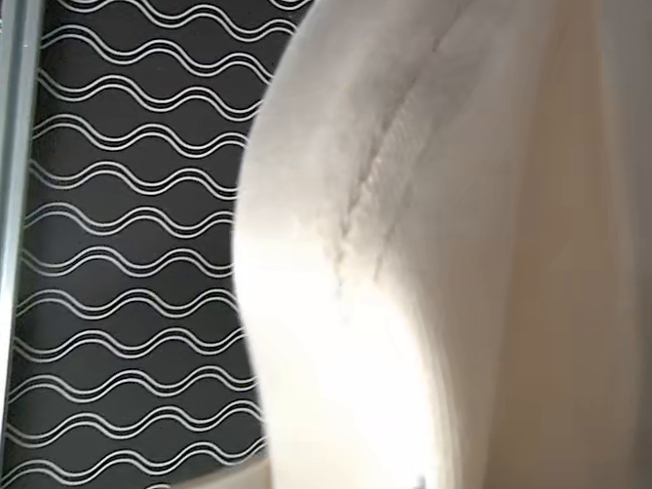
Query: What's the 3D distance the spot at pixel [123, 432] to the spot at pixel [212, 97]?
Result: Around 342 millimeters, point to point.
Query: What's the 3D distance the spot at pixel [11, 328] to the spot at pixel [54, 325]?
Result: Around 36 millimeters, point to point.
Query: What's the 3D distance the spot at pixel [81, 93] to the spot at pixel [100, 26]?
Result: Around 64 millimeters, point to point.
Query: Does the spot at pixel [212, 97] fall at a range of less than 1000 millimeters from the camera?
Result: yes
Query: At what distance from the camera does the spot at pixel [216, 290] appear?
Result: Close to 767 millimeters.
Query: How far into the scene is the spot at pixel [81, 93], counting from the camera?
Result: Roughly 687 millimeters.
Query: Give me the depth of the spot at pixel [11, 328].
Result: It's about 712 millimeters away.
